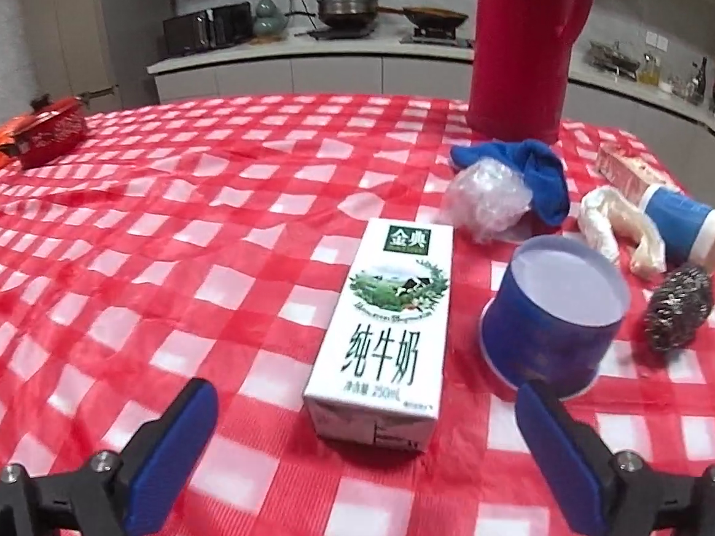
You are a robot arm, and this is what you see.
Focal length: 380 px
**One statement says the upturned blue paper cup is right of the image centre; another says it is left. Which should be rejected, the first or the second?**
The second.

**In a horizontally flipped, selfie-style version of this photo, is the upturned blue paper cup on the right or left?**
Left.

